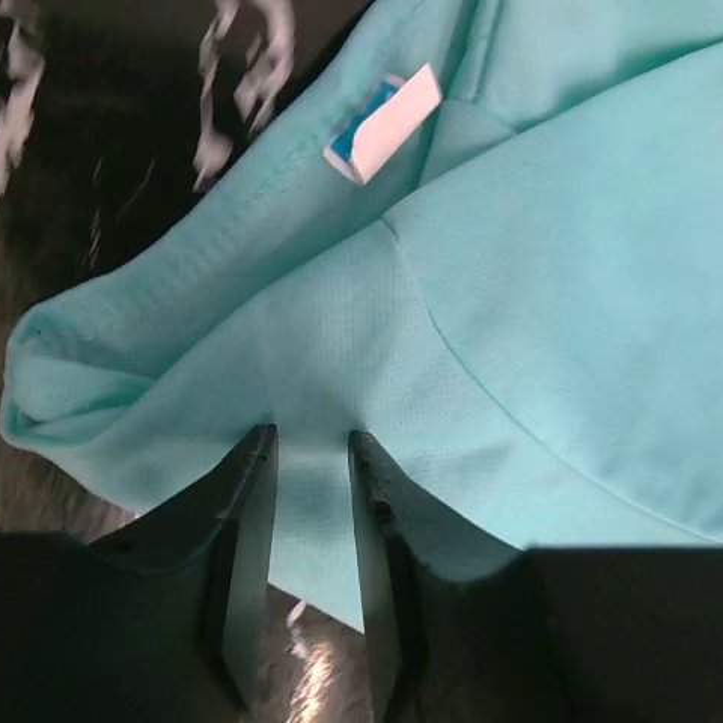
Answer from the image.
Determine the distance from the teal fabric at pixel x=550, y=305 to the white tag at pixel x=399, y=109.
=> Around 0.067 meters.
Check which of the teal fabric and the white tag is farther from the camera.
=> That would be the teal fabric.
If you measured the white tag with a tape, what would you get along its longest side?
=> close to 0.031 meters
How wide is the white tag, for grasping purposes?
=> Best guess: 0.012 meters.
